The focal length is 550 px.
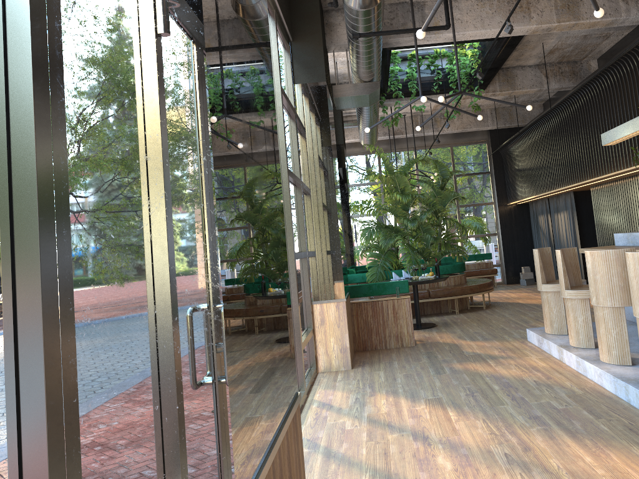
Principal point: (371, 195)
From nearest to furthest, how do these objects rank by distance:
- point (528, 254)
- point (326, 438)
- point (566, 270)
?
point (326, 438)
point (566, 270)
point (528, 254)

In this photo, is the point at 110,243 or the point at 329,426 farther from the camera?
the point at 329,426

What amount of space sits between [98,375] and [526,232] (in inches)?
543

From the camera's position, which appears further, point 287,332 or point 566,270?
point 566,270

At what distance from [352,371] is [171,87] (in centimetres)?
518

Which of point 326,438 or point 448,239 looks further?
point 448,239

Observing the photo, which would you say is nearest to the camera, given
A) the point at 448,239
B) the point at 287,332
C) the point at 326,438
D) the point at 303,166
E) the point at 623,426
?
the point at 287,332

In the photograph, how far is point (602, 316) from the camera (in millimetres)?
4776

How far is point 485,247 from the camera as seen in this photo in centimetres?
1445

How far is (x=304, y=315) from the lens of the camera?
236 inches

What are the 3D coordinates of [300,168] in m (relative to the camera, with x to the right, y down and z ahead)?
(-0.82, -0.30, 6.32)

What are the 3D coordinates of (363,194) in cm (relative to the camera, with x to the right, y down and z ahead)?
(-23, -2, 1458)

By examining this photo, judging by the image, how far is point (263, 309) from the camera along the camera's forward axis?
1.74 m

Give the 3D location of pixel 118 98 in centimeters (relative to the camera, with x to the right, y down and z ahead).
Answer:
(-61, -23, 133)

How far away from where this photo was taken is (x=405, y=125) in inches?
537

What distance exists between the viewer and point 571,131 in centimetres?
957

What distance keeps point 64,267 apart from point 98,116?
367 mm

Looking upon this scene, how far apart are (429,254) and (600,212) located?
318 centimetres

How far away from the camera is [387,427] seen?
4087 millimetres

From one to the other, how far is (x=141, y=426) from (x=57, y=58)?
35.3 inches

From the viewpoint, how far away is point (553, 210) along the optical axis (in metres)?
12.3

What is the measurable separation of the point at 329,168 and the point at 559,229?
7.39m

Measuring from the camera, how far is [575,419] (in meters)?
3.88
